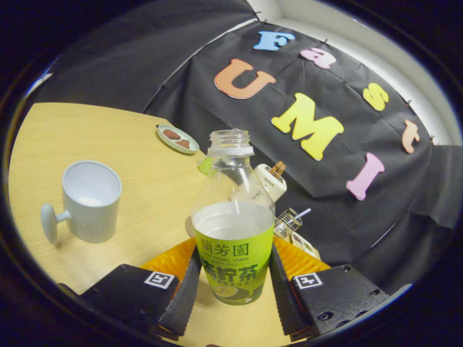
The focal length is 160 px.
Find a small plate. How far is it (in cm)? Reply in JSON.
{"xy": [163, 126], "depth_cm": 59.6}
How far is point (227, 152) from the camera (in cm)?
10.3
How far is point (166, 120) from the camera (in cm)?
78.4
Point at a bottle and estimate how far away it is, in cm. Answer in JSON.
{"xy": [234, 211], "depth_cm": 9.7}
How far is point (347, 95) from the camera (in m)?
0.568
